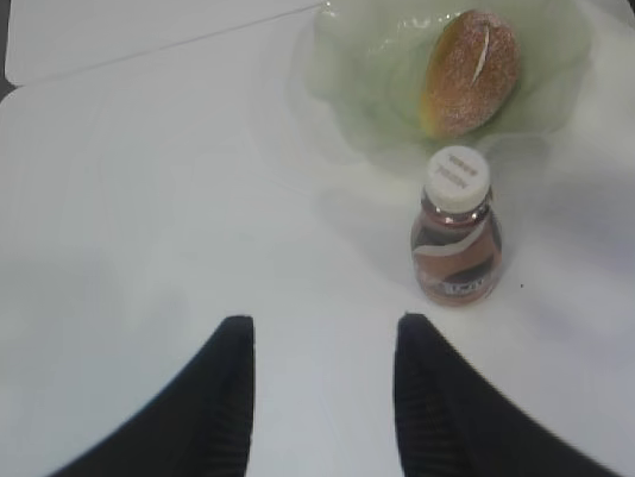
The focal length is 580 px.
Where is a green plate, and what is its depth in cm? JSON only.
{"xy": [378, 26], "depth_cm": 52.4}
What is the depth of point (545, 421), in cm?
38.5
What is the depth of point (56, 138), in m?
0.580
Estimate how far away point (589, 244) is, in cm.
42.6
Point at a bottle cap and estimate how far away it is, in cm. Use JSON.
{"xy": [458, 181], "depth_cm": 29.0}
